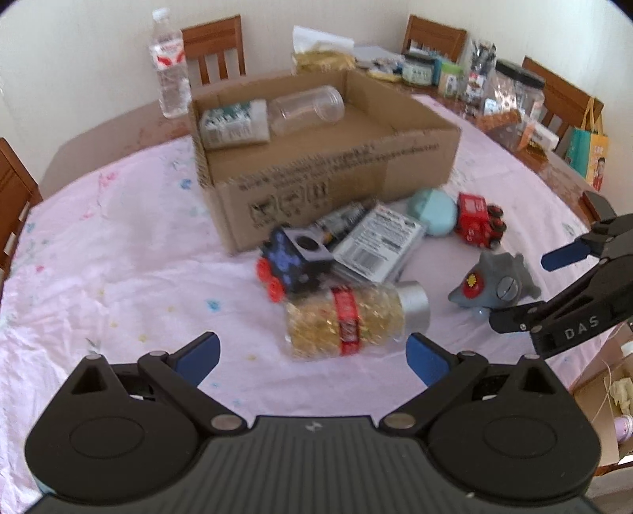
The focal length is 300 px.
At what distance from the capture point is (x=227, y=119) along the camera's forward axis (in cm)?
30.4

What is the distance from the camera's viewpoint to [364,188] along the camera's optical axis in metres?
0.250

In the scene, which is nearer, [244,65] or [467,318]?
[467,318]

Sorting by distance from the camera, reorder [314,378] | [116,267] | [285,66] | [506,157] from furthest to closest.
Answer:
1. [285,66]
2. [506,157]
3. [116,267]
4. [314,378]

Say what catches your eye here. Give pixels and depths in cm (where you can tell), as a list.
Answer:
- blue toy train [295, 261]: 18.4 cm
- water bottle [170, 67]
- cardboard box [328, 178]: 22.6 cm
- silver lid [415, 308]: 17.2 cm
- clear jar [307, 109]
- yellow-green gift bag [590, 154]

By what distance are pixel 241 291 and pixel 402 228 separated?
0.463 ft

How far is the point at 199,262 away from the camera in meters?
0.243

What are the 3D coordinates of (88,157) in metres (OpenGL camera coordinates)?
(-0.413, 0.199, -0.397)

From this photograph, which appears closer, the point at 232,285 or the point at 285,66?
the point at 232,285

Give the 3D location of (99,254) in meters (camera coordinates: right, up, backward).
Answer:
(-0.220, 0.011, -0.246)

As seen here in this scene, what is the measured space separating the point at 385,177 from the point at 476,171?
0.584 feet

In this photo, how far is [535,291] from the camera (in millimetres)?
181

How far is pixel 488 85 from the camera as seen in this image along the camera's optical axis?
35.0 cm

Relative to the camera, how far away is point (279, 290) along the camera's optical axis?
0.658ft

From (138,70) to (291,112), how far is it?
1076mm

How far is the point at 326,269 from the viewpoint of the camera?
19.6cm

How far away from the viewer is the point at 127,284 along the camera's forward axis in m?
0.225

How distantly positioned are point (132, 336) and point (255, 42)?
4.341ft
